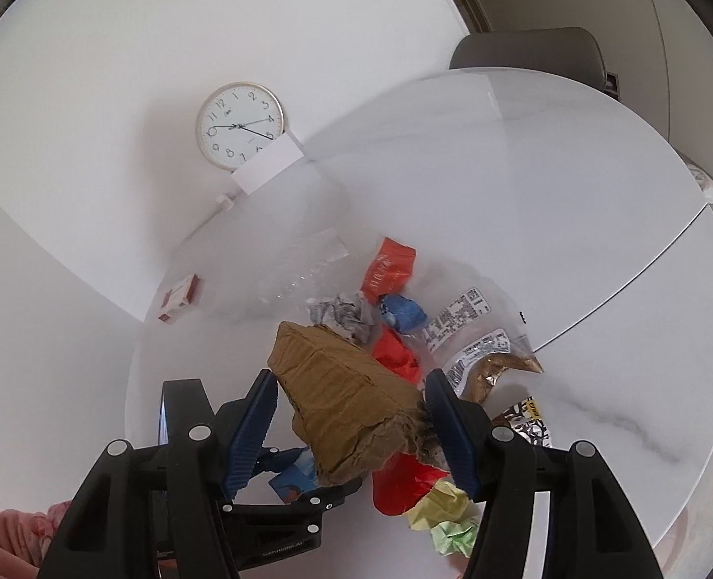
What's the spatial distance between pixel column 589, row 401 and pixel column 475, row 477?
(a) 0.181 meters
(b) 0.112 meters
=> (a) 0.181 meters
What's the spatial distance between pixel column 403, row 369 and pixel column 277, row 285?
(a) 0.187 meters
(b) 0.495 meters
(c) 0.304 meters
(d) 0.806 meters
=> (a) 0.187 meters
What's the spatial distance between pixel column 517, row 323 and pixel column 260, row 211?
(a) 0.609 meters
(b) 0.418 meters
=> (a) 0.609 meters
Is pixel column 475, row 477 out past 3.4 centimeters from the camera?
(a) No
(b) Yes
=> (b) Yes
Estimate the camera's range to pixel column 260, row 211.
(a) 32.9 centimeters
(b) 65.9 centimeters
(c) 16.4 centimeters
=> (b) 65.9 centimeters
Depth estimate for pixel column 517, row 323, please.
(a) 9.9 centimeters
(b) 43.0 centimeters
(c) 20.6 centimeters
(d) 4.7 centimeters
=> (c) 20.6 centimeters
